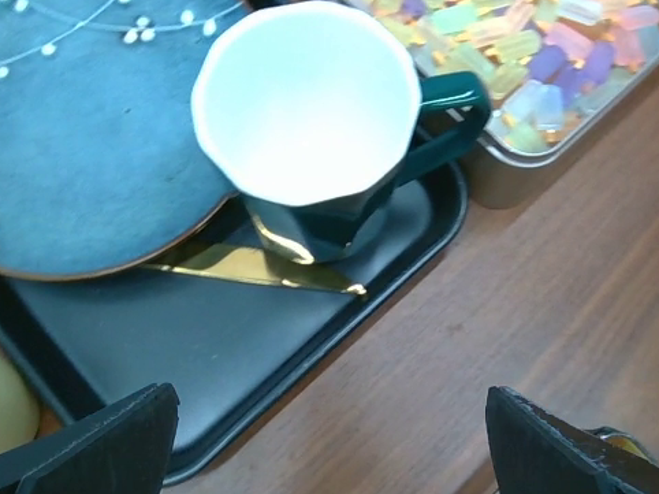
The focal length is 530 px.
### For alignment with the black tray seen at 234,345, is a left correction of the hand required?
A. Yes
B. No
A

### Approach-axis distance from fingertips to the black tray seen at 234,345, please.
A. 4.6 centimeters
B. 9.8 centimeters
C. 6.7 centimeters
B

